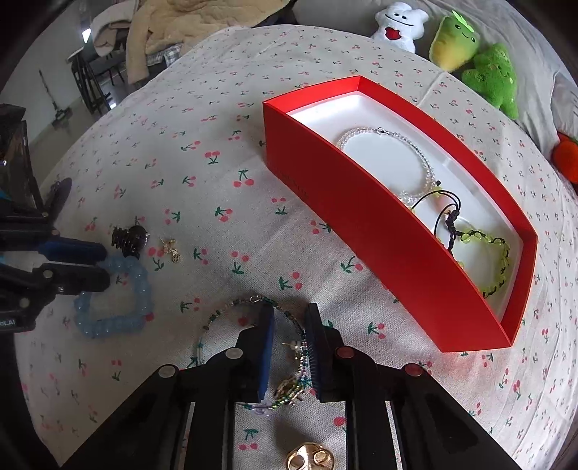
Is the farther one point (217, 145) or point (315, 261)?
point (217, 145)

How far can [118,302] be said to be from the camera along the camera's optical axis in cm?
10.9

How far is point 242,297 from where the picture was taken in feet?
0.379

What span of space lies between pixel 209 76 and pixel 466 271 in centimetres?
38.7

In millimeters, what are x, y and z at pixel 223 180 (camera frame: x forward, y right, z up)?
(144, -47, 51)

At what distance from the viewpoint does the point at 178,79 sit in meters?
0.263

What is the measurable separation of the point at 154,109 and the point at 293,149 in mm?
244

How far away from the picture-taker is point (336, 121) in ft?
0.417

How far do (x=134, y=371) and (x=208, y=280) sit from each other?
0.072m

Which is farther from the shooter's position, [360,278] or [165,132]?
[165,132]

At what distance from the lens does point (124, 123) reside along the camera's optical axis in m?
0.206

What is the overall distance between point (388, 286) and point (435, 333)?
0.041 metres

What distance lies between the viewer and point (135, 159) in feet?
0.525

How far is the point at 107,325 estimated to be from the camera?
0.329ft

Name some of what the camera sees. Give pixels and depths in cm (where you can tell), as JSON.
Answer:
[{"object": "red box", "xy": [361, 224], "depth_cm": 10.6}, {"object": "thin beaded chain", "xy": [235, 303]}]

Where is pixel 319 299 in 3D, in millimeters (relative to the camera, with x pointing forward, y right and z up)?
(116, 16, -24)

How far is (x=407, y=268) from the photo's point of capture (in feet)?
0.310

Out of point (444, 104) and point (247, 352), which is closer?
point (247, 352)
